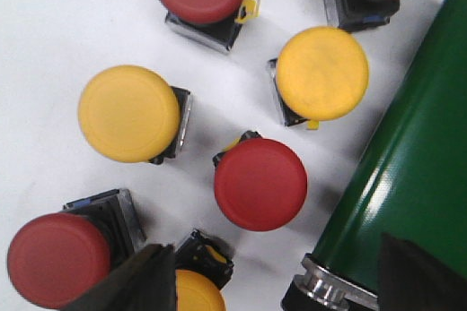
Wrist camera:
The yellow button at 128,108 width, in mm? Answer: Close to 38 mm.
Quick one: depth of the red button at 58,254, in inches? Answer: Roughly 6.8 in from the viewpoint.
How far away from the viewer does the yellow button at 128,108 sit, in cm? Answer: I'd say 17.1 cm.
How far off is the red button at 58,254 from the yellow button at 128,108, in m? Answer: Close to 0.062 m.
